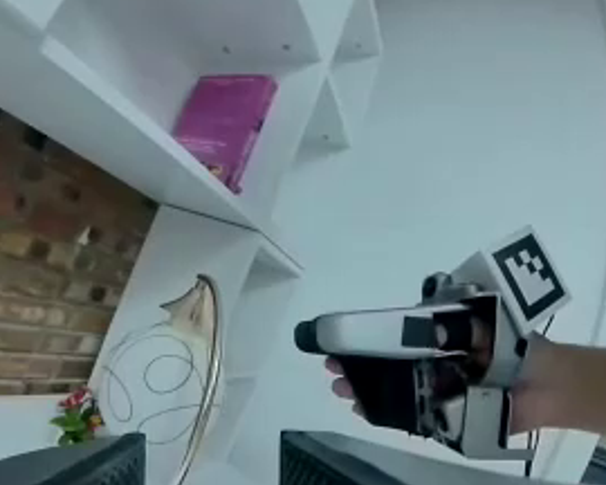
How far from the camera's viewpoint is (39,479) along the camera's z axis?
0.047m

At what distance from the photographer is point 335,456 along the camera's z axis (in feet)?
0.257

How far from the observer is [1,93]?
0.263 m

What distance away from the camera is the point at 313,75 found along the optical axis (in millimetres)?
586

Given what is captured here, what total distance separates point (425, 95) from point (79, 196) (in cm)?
103.3

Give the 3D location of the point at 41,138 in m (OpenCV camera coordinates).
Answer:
(-0.411, -0.181, 0.433)

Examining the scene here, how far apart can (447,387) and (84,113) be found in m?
0.393

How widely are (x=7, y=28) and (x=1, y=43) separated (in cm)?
3.3

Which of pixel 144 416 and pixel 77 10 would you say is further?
pixel 77 10

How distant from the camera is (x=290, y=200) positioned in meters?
0.852

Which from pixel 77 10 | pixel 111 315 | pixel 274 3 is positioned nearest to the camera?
pixel 77 10

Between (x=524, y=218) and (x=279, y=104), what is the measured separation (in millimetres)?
723

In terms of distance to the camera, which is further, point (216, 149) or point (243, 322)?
point (243, 322)

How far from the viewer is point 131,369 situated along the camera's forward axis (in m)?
0.265

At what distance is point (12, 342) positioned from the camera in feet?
1.477

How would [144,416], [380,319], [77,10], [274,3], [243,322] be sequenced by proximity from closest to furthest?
[380,319]
[144,416]
[77,10]
[274,3]
[243,322]

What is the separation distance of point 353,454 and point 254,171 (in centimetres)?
51.6

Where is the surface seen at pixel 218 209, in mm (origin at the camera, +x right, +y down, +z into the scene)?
(-124, -50, 495)

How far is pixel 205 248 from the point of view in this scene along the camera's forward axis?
0.558 metres

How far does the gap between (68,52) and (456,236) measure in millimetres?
926

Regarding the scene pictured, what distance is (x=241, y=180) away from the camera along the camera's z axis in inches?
21.79

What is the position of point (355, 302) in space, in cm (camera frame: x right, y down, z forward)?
(14.2, 15.6, 90.8)

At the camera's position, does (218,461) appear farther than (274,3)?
Yes
